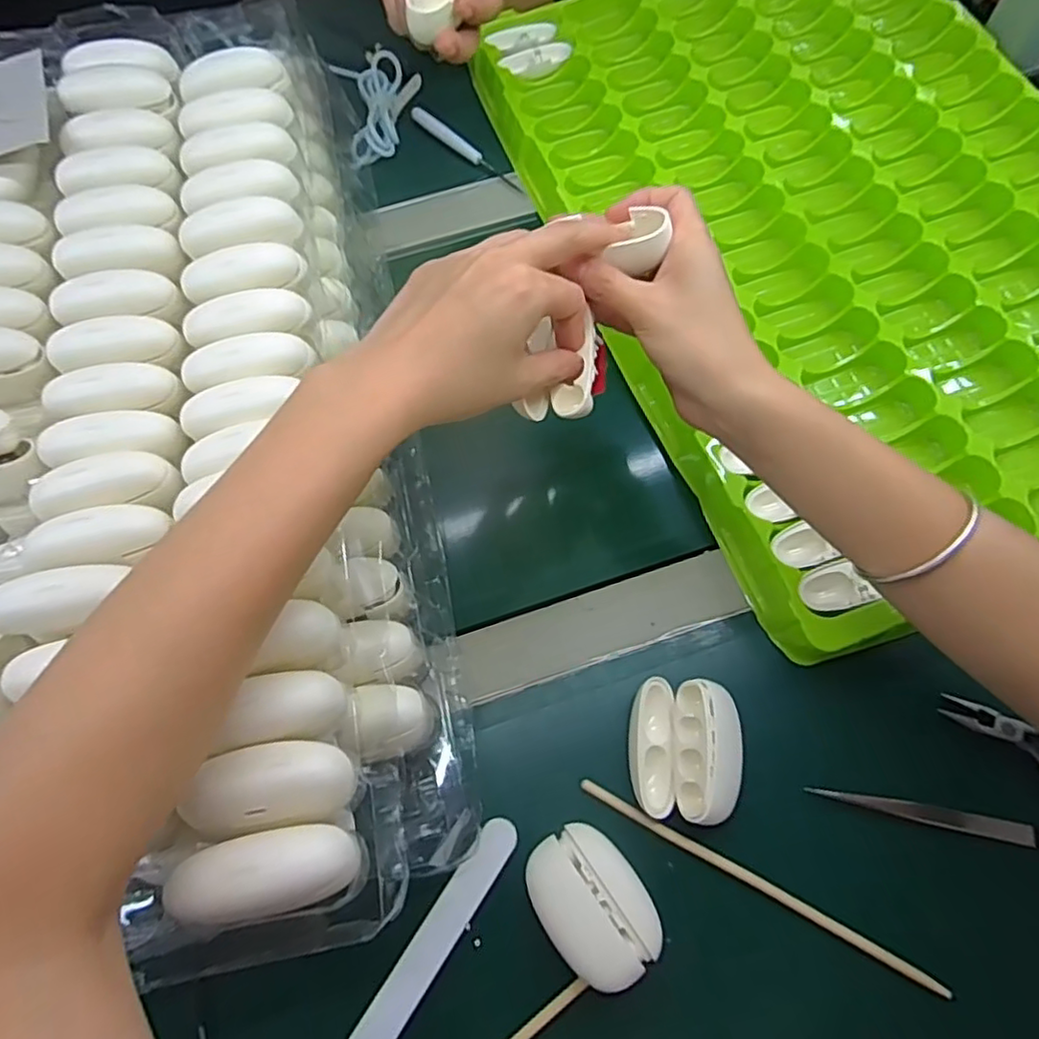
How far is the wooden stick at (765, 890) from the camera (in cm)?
32.5
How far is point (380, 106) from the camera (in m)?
0.521
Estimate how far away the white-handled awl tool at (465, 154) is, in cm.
53.1
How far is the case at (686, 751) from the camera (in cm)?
33.8
